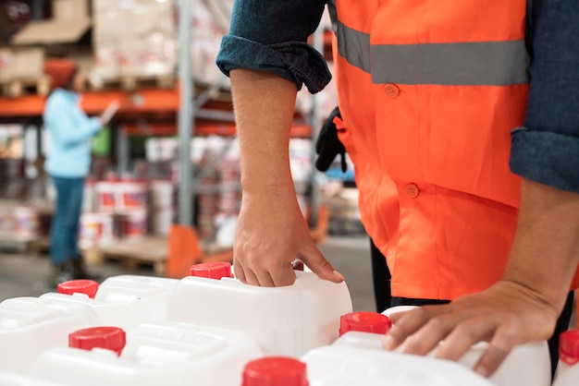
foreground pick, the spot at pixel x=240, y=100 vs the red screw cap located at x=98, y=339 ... the red screw cap located at x=98, y=339
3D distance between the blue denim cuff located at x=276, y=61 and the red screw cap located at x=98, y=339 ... 43.0 centimetres
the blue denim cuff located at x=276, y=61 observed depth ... 116.9 centimetres
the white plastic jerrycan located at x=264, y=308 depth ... 106.3 centimetres
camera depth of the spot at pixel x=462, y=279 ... 117.8 centimetres
